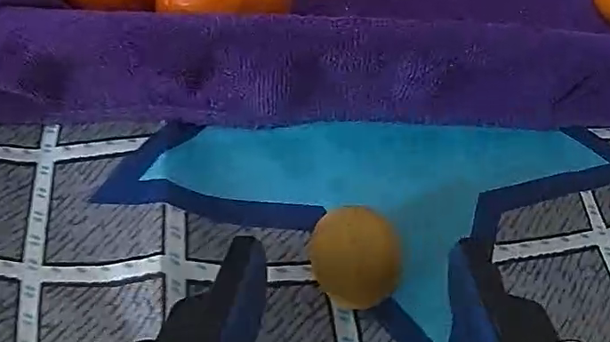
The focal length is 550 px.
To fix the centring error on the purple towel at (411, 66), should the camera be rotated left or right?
Right.

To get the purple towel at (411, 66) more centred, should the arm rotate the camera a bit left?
No.

